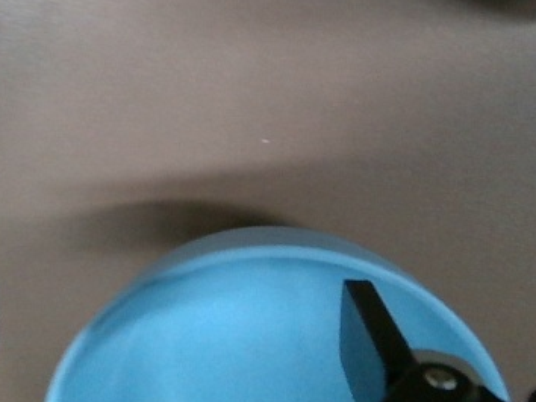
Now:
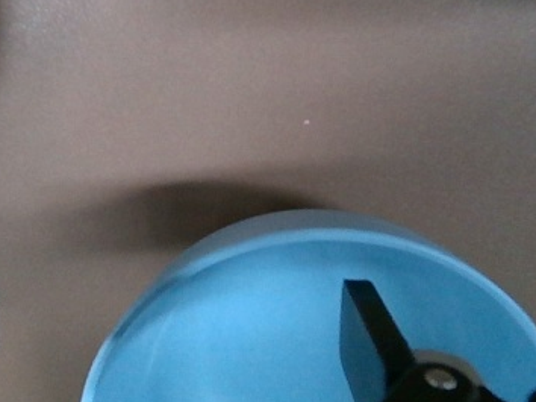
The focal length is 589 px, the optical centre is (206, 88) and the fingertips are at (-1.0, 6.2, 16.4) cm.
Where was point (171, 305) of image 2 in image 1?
[137, 317]
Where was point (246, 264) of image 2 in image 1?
[212, 277]
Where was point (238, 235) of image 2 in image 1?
[203, 250]
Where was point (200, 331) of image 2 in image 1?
[166, 344]
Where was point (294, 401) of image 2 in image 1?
out of view
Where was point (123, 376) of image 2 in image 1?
[89, 383]
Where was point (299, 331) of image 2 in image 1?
[264, 342]
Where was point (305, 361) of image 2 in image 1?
[273, 373]
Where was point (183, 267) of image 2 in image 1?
[149, 280]
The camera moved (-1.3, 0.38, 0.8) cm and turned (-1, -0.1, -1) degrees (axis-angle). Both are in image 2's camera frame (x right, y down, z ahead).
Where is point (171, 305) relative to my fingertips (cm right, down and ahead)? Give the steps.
Match in image 1: (137, 317)
Lens distortion: small
With the camera's turn undone = (137, 317) rotated by (1, 0.1, 1) degrees = (135, 304)
Parallax in x = 135 - 171 = -36 px
Pixels from centre = 135 - 206 = -71 px
Depth = (focal length · move right - pixels from centre · move ahead) / parallax = (589 · (-1.3) - (-71) · 0.8) / (-36) = (-765.7 - (-56.8)) / (-36) = -708.9 / (-36) = 19.7 cm
Right of the camera = (x - centre x) · depth / focal length = (171 - 206) · 19.7 / 589 = -1.2 cm
Down from the camera = (y - centre y) · depth / focal length = (305 - 88) · 19.7 / 589 = 7.3 cm
From the fingertips = (right, down, depth) - fingertips = (-1.2, 7.3, 19.7) - (-1.0, 6.2, 16.4) = (-0.2, 1.1, 3.3) cm
Would the fingertips close on that exact spot? no
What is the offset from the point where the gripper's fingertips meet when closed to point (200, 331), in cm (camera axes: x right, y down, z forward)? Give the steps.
Match in image 1: (166, 344)
Lens distortion: small
With the camera's turn undone = (166, 344) rotated by (1, 0.1, 1) degrees = (163, 331)
Parallax in x = 163 - 200 = -37 px
Pixels from centre = 163 - 206 = -43 px
Depth = (focal length · move right - pixels from centre · move ahead) / parallax = (589 · (-1.3) - (-43) · 0.8) / (-37) = (-765.7 - (-34.4)) / (-37) = -731.3 / (-37) = 19.8 cm
Right of the camera = (x - centre x) · depth / focal length = (200 - 206) · 19.8 / 589 = -0.2 cm
Down from the camera = (y - centre y) · depth / focal length = (331 - 88) · 19.8 / 589 = 8.2 cm
From the fingertips = (right, down, depth) - fingertips = (-0.2, 8.2, 19.8) - (-1.0, 6.2, 16.4) = (0.8, 2.0, 3.4) cm
Would the fingertips close on that exact spot? no
